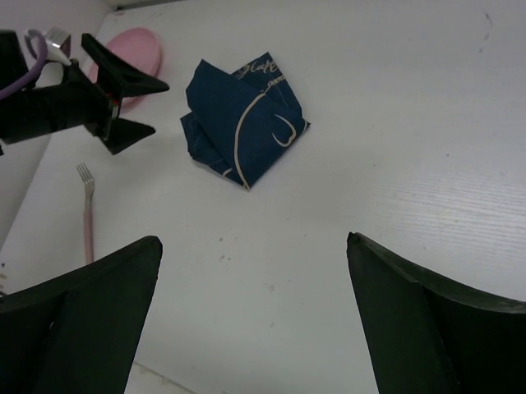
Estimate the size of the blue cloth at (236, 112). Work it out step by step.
Physical size: about 19.5 cm
Opposite edges: (193, 158), (278, 69)
Apparent size = sqrt((278 - 193)^2 + (158 - 69)^2) = 123 px
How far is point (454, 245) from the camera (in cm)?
36.3
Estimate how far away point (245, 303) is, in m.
0.440
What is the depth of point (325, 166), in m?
0.454
